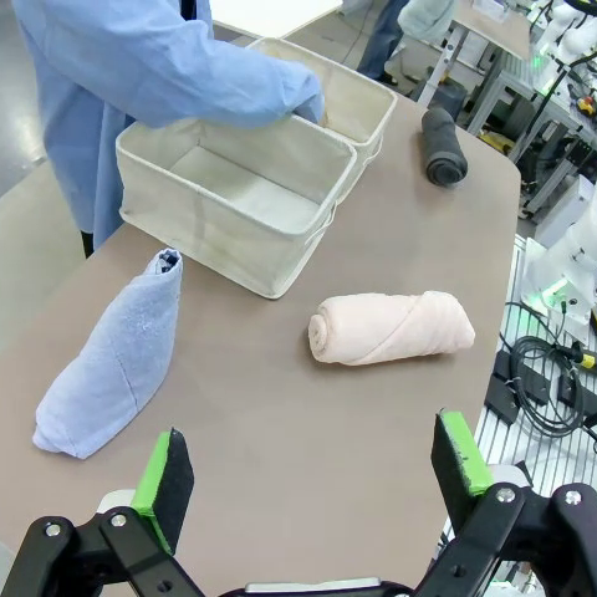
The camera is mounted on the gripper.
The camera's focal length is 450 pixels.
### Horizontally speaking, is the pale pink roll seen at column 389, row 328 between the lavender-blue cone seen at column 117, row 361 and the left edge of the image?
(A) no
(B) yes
A

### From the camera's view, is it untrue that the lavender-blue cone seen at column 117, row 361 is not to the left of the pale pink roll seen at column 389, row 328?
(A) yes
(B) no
A

